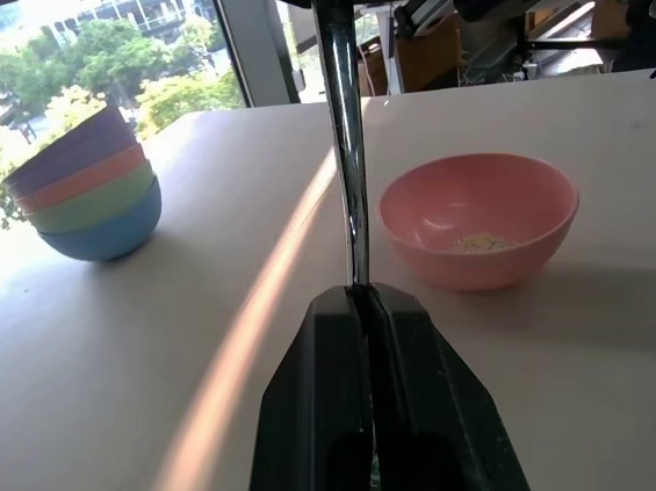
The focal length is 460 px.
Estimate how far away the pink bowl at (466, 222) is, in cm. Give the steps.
Real span ≈ 12.5 cm
Edge pixels: (383, 222), (571, 222)
Span in the image = 571 - 383 = 188 px
Distance from the camera = focal length · real span / span in the image = 460 · 12.5 / 188 = 30.6 cm
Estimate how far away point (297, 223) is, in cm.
40.6
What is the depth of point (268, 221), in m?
0.42
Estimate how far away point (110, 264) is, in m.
0.43
